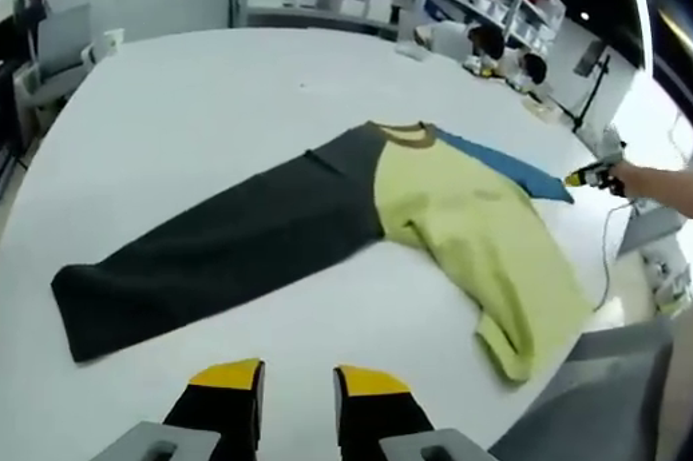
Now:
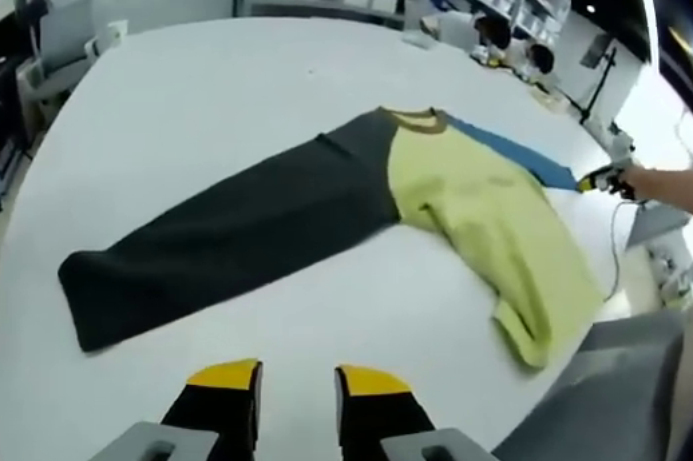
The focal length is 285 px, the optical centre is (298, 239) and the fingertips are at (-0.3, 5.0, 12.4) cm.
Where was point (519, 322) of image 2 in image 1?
[503, 337]
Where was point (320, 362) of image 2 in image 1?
[316, 368]
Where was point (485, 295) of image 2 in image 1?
[469, 310]
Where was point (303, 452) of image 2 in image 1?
[302, 454]
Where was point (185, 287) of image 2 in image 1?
[178, 300]
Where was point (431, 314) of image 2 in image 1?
[414, 329]
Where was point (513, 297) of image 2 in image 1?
[496, 312]
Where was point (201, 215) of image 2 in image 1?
[195, 229]
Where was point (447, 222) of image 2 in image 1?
[431, 239]
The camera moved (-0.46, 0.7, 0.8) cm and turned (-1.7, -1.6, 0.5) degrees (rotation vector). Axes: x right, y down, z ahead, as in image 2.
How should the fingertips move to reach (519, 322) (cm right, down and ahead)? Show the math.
Match in image 1: (503, 337)
Lens distortion: too large to triangulate
Depth by eye ~ 20.3 cm
Right of the camera ~ 21.2 cm
Down from the camera ~ 7.9 cm
From the fingertips = (right, down, depth) - fingertips = (21.2, 7.9, 20.3) - (-0.3, 5.0, 12.4) = (21.5, 2.9, 7.9) cm
If I closed now, would that point be between the fingertips? no
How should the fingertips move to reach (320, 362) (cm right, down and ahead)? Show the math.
Match in image 1: (316, 368)
Lens distortion: small
Corrected for the turn = (316, 368) rotated by (1.7, 1.6, -0.5) degrees = (325, 358)
Shift in x = 325 - 320 = 5 px, too small to triangulate
Depth by eye ~ 18.6 cm
Right of the camera ~ 1.5 cm
Down from the camera ~ 8.6 cm
From the fingertips = (right, down, depth) - fingertips = (1.5, 8.6, 18.6) - (-0.3, 5.0, 12.4) = (1.8, 3.6, 6.2) cm
If I closed now, would that point be between the fingertips? no
